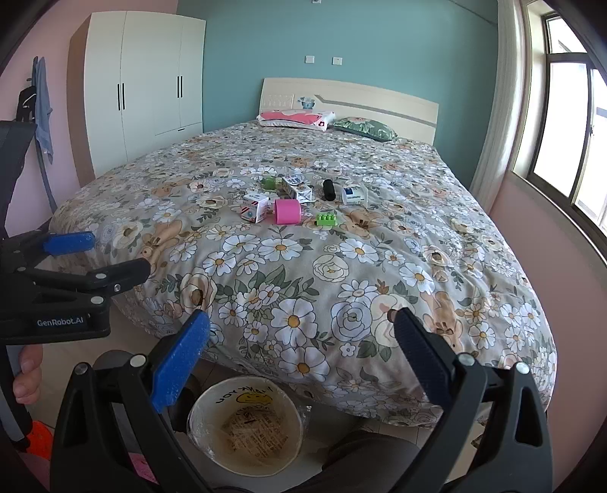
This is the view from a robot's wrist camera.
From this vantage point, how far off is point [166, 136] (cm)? Point [166, 136] sits about 206.4 cm away.
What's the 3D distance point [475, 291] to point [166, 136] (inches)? It comes to 112.3 in.
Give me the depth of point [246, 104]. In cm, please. Roughly 226.1 cm from the viewpoint.
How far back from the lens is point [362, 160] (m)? The camera is 1.121 m from point [362, 160].
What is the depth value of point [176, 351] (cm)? 7.8 cm, roughly.
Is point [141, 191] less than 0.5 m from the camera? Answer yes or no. No
